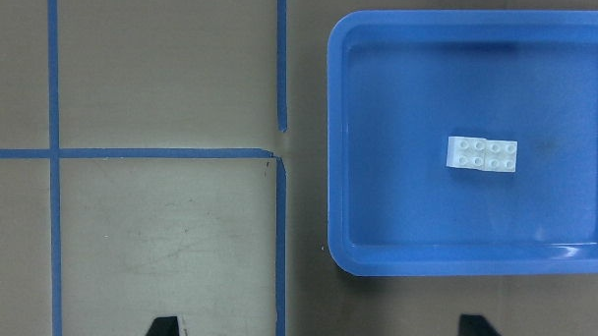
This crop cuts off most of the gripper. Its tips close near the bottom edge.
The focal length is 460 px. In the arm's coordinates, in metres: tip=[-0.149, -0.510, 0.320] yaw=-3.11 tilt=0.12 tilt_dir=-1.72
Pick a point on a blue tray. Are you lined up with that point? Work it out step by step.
Blue tray: pixel (417, 79)
Spot straight below the gripper: (294, 211)
Gap right in the image ≈ 0.133 m
Gap up in the image ≈ 0.138 m
Image right, in the arm's axes = (cos(yaw), sin(yaw)) = (cos(-3.11), sin(-3.11)) = (-1.000, -0.032)
Image up, in the arm's axes = (-sin(yaw), cos(yaw)) = (0.032, -1.000)
Move = gap right * image right + gap up * image up = 0.133 * (-1.000, -0.032) + 0.138 * (0.032, -1.000) = (-0.129, -0.142) m
New position = tip + move = (-0.149, -0.510) + (-0.129, -0.142) = (-0.278, -0.652) m
Length of the move = sqrt((-0.129)^2 + (-0.142)^2) = 0.192 m
Lined up (within 0.02 m)? 0.192 >= 0.02, so no
